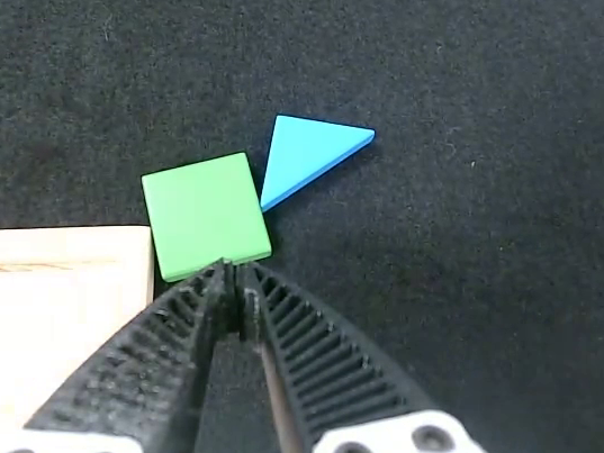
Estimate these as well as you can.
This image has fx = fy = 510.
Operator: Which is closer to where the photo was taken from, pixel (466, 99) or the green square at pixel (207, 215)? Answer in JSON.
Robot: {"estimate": "green square at pixel (207, 215)"}
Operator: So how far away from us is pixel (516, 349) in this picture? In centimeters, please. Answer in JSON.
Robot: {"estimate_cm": 16.8}
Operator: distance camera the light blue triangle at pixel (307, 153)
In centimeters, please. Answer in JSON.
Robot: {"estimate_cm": 17.3}
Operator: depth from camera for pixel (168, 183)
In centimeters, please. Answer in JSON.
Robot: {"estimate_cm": 16.6}
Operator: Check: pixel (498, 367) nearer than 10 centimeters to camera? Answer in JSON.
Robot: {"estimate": false}
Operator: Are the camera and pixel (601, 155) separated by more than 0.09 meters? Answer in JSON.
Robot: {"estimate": true}
